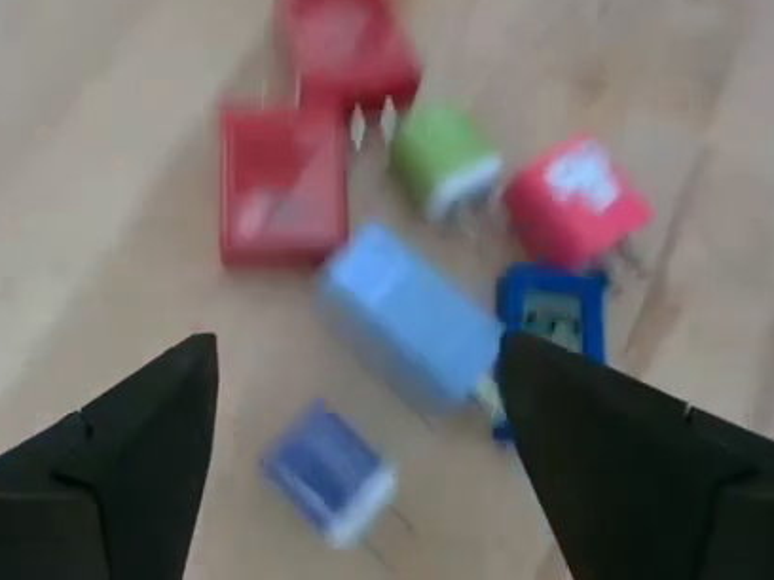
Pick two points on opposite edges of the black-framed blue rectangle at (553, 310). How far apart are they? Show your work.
Actual size ≈ 3.7 cm
Edges: (497, 304), (604, 317)
Size in the image = √((604 - 497)² + (317 - 304)²) = 108 px
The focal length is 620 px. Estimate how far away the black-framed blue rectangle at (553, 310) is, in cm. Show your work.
Distance = focal length · actual size / size in the image = 620 · 3.7 / 108 = 21.2 cm
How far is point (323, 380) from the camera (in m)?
0.219
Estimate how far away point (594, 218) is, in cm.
20.6
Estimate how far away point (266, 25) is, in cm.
26.8
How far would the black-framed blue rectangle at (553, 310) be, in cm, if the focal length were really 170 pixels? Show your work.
Distance = focal length · actual size / size in the image = 170 · 3.7 / 108 = 5.8 cm
